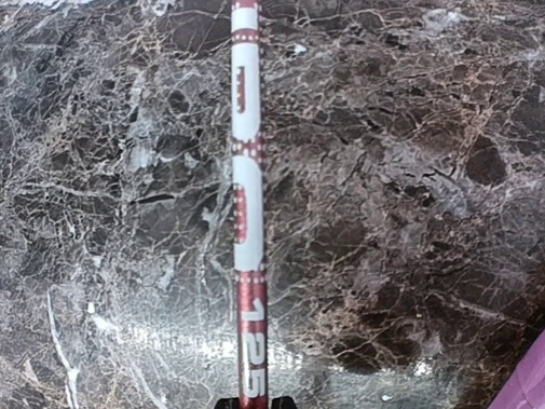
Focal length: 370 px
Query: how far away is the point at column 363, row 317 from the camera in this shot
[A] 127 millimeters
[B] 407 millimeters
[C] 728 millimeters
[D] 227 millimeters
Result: [A] 127 millimeters
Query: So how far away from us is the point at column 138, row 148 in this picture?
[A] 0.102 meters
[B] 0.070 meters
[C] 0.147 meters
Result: [C] 0.147 meters
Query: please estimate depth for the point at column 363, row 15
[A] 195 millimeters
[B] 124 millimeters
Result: [B] 124 millimeters
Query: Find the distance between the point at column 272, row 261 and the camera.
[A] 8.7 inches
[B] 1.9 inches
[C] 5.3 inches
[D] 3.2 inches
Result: [C] 5.3 inches
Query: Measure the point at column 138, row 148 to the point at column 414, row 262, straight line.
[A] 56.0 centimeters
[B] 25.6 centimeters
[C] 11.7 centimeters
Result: [C] 11.7 centimeters
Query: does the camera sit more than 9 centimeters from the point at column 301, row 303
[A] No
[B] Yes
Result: [B] Yes
